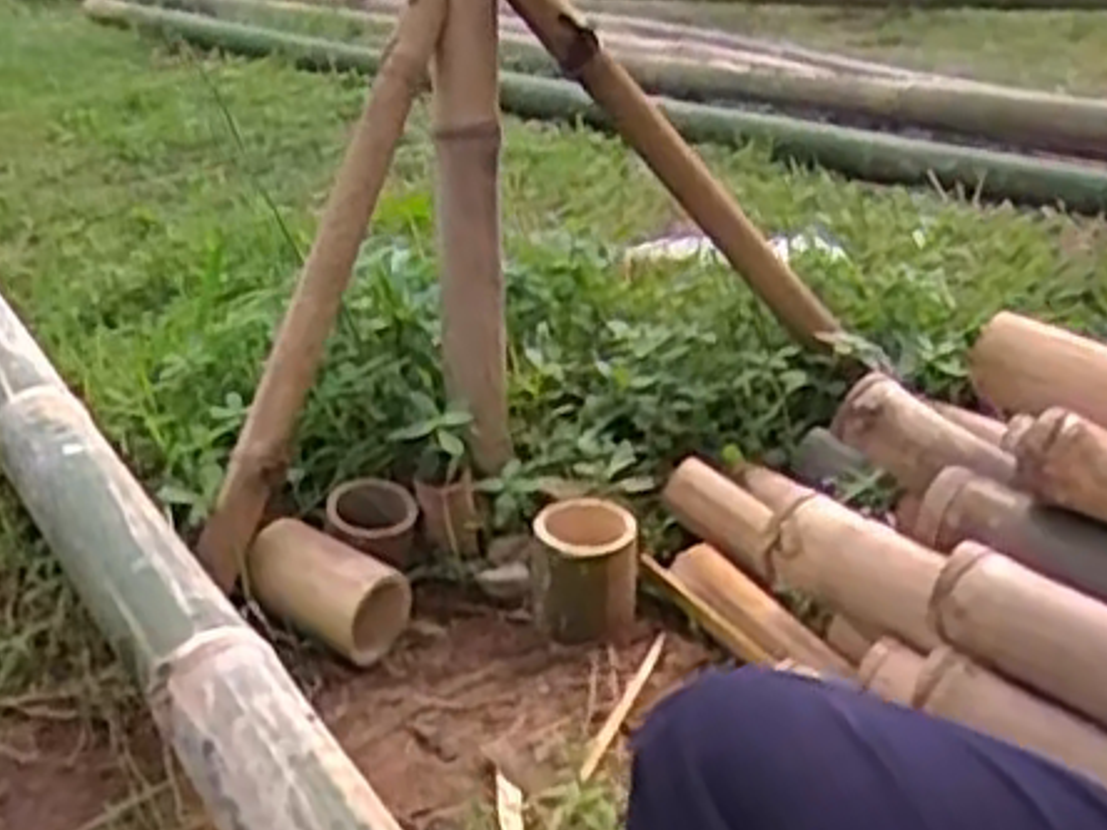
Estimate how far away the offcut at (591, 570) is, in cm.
116.1
